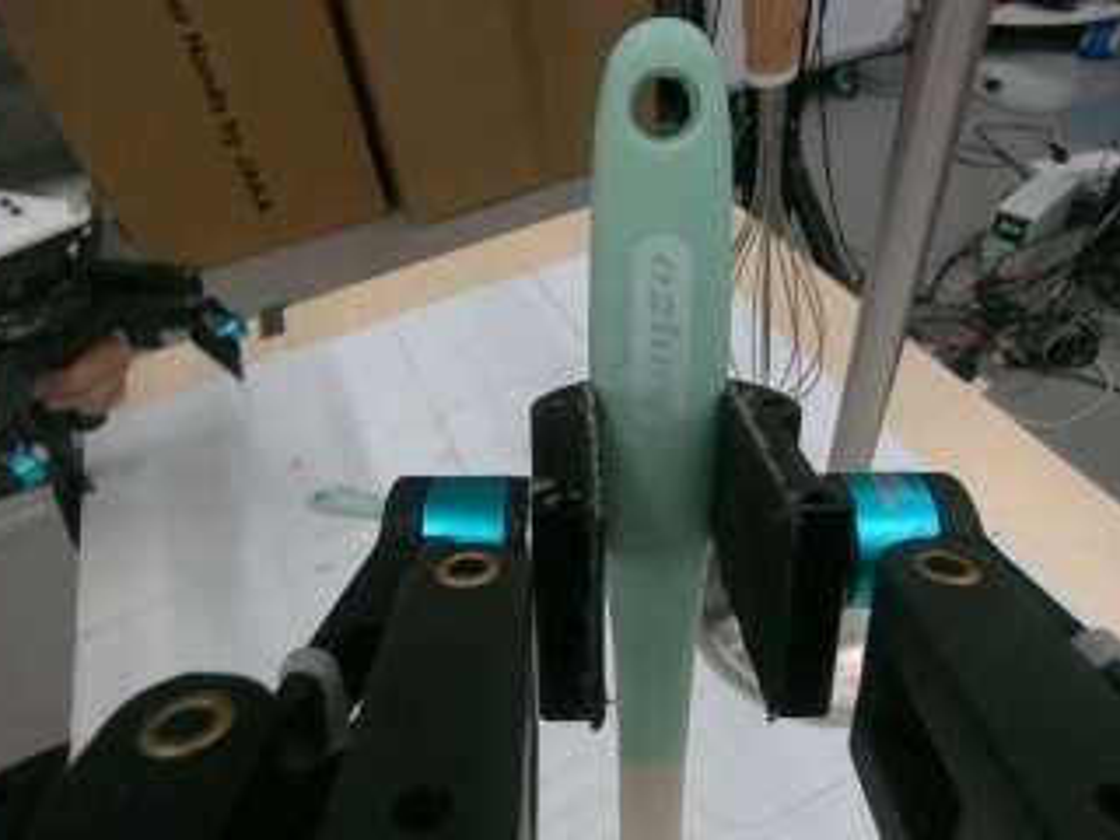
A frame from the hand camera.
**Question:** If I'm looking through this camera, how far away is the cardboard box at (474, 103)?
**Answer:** approx. 1842 millimetres

